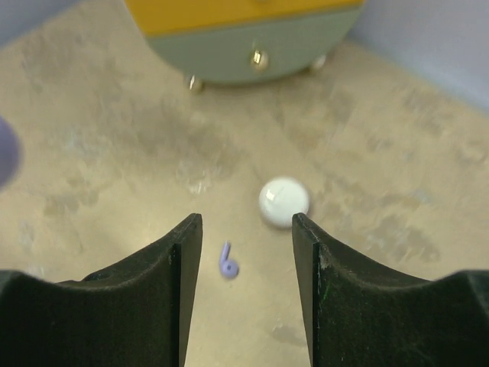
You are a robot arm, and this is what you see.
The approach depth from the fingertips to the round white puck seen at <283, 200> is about 0.089 meters.
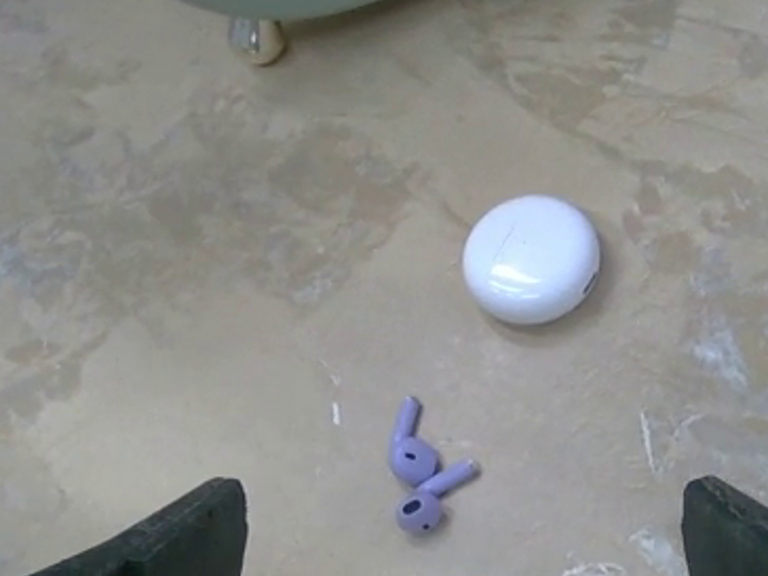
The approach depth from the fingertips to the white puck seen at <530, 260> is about 0.141 meters.
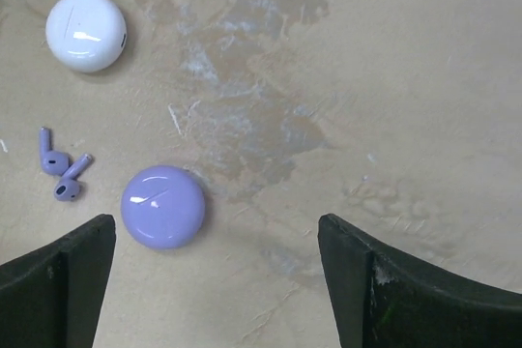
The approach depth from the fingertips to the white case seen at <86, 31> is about 0.132 meters.
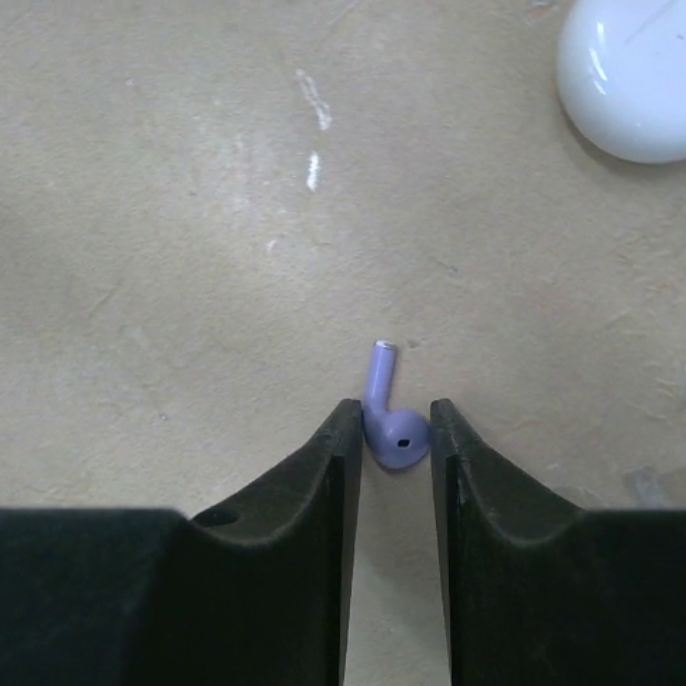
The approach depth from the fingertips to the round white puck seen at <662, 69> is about 0.050 meters.
